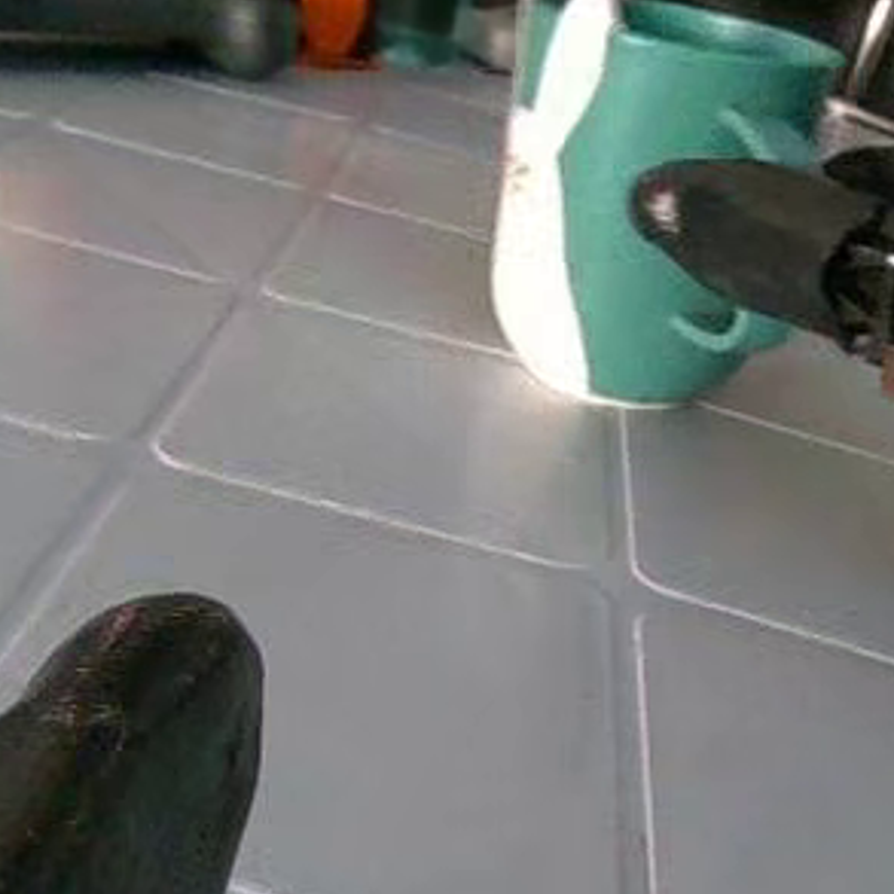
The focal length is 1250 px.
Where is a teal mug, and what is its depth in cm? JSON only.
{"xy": [642, 83], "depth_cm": 28.4}
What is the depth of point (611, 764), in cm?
20.6
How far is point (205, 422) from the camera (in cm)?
27.9
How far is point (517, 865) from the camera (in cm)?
18.1
